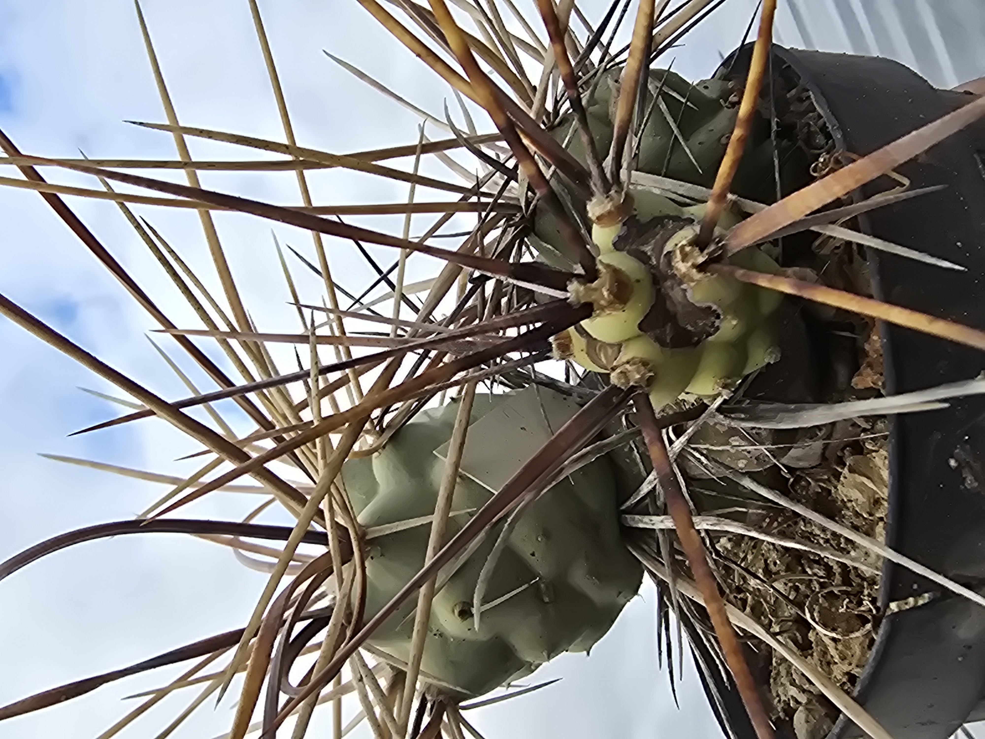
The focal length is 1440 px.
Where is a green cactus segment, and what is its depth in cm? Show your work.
Location: (534, 556)
Edges: (425, 411), (552, 656)
Size in the image = sqrt((552 - 425)^2 + (656 - 411)^2) = 276 px
Real size: about 3.2 cm
Depth = focal length * real size / size in the image = 1440 * 3.2 / 276 = 16.7 cm
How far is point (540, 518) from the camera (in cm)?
16.4
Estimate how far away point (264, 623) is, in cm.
14.9
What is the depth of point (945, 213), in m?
0.14
